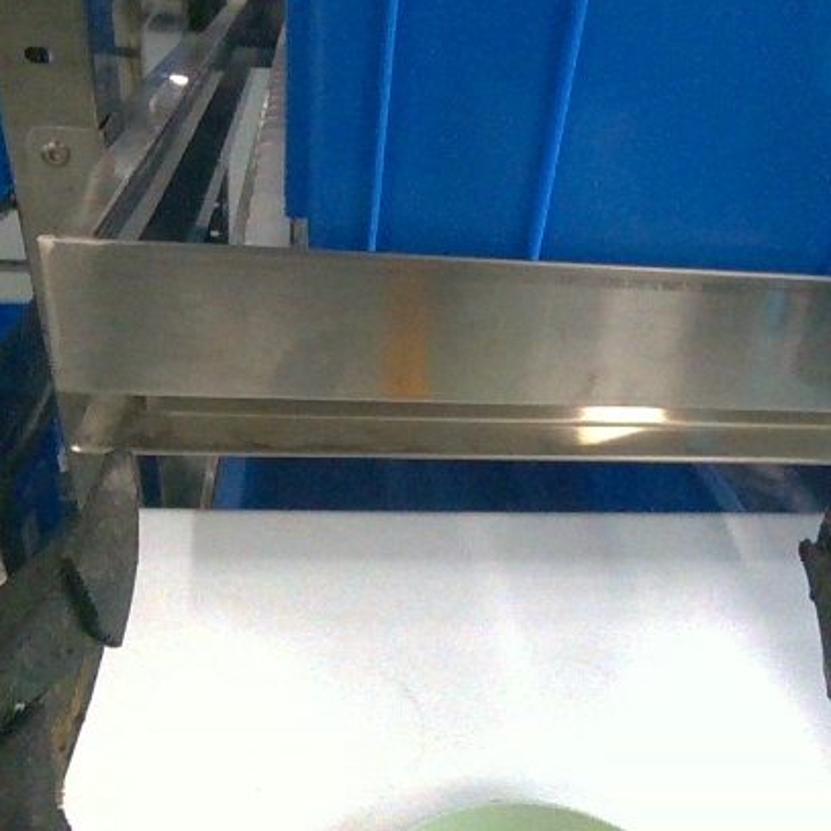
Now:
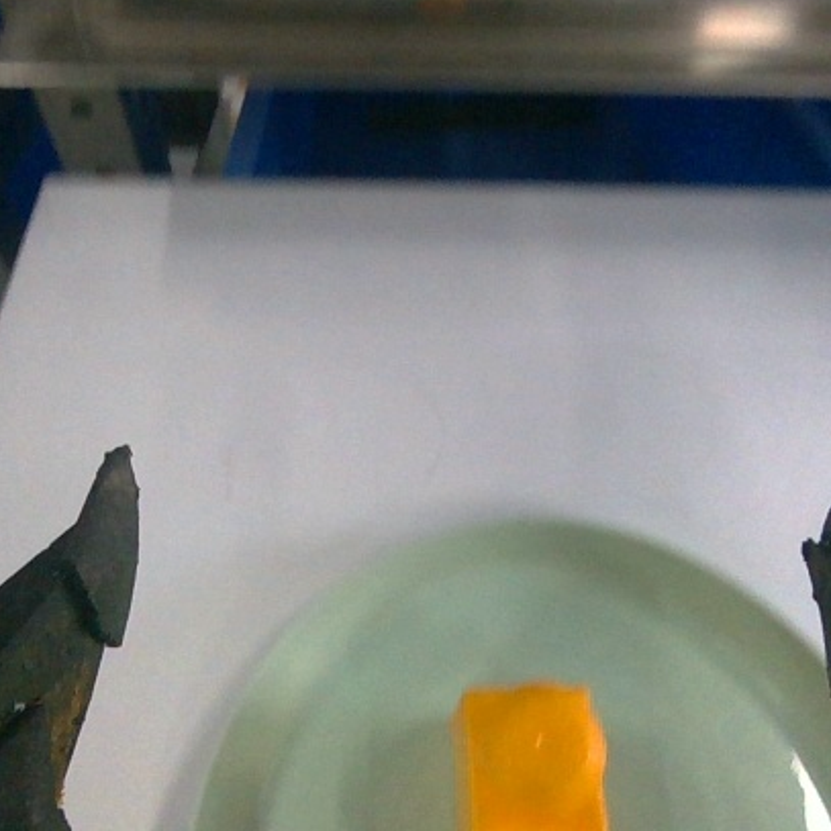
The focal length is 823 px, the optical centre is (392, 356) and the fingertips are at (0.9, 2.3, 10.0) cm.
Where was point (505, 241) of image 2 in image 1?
[458, 558]
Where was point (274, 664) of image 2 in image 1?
out of view
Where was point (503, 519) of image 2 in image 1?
[483, 806]
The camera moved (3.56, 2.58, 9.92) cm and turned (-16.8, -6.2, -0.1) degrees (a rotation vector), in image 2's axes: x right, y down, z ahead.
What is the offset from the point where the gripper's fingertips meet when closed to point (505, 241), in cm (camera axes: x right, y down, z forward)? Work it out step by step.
Same point in image 1: (458, 558)
Lens distortion: small
Corrected for the turn = (458, 558) rotated by (16.8, 6.2, 0.1) degrees = (546, 314)
Shift in y = 314 - 241 = 73 px
Pixels from centre = 314 - 356 = -42 px
Depth = (focal length · move down - pixels from centre · move ahead) / shift = (823 · 2.58 - (-42) · 9.92) / 73 = (2123.34 - (-416.64)) / 73 = 2539.98 / 73 = 34.8 cm
Right of the camera = (x - centre x) · depth / focal length = (505 - 392) · 34.8 / 823 = 4.8 cm
Down from the camera = (y - centre y) · depth / focal length = (241 - 356) · 34.8 / 823 = -4.9 cm
Offset = (right, down, depth) - fingertips = (4.8, -4.9, 34.8) - (0.9, 2.3, 10.0) = (3.9, -7.2, 24.8) cm
Between the fingers? no
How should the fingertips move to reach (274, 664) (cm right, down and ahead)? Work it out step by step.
Same point in image 1: out of view, so can't triangulate
Estimated depth ≈ 22.6 cm
Right of the camera = (x - centre x) · depth / focal length = (274 - 392) · 22.6 / 823 = -3.2 cm
Down from the camera = (y - centre y) · depth / focal length = (664 - 356) · 22.6 / 823 = 8.5 cm
Offset = (right, down, depth) - fingertips = (-3.2, 8.5, 22.6) - (0.9, 2.3, 10.0) = (-4.1, 6.2, 12.6) cm
Between the fingers? no
